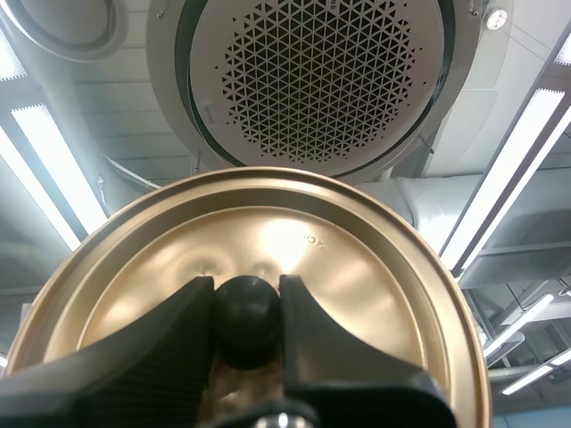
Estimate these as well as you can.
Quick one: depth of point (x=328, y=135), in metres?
1.135 m

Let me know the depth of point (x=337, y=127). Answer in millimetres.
1116 mm

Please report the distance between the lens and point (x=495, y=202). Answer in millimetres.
1565 mm

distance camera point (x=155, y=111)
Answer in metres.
1.879 m

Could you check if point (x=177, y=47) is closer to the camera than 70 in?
yep

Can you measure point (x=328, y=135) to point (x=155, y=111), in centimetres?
117.7 cm

